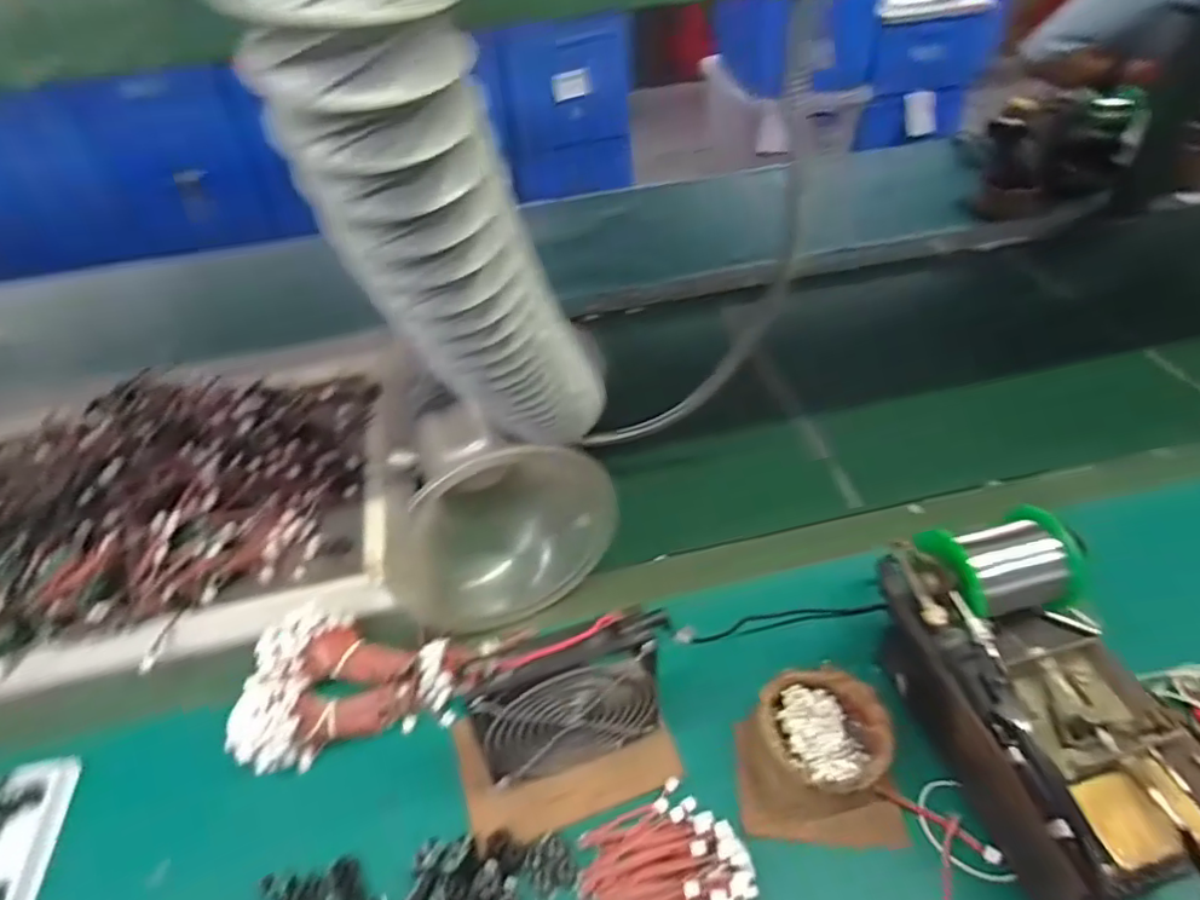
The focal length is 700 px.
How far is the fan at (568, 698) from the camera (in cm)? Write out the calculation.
Opposite edges: (467, 701), (670, 623)
True span ≈ 13.9 cm
Span in the image = √((670 − 467)² + (701 − 623)²) = 217 px
Depth = focal length × true span / span in the image = 700 × 13.9 / 217 = 44.8 cm
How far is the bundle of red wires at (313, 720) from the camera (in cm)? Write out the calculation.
Opposite edges: (245, 680), (477, 680)
True span ≈ 17.4 cm
Span in the image = 477 − 245 = 232 px
Depth = focal length × true span / span in the image = 700 × 17.4 / 232 = 52.5 cm
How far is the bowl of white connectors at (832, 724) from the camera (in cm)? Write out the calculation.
Opposite edges: (758, 732), (894, 732)
True span ≈ 9.1 cm
Span in the image = 894 − 758 = 136 px
Depth = focal length × true span / span in the image = 700 × 9.1 / 136 = 46.8 cm
